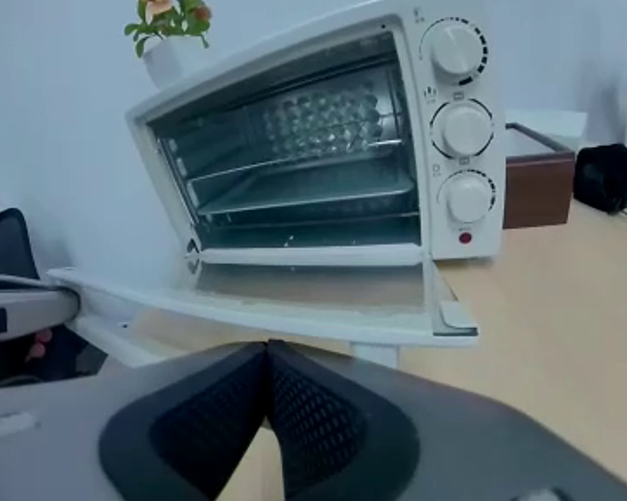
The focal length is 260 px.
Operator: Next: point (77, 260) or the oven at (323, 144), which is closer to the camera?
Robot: oven at (323, 144)
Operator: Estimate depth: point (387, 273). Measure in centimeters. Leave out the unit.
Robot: 31.2
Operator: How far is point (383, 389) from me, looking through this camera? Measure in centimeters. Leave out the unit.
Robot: 8.0
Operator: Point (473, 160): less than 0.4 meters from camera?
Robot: yes
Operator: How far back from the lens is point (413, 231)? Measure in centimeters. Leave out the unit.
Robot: 30.9
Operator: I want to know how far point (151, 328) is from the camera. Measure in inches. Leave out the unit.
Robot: 12.1
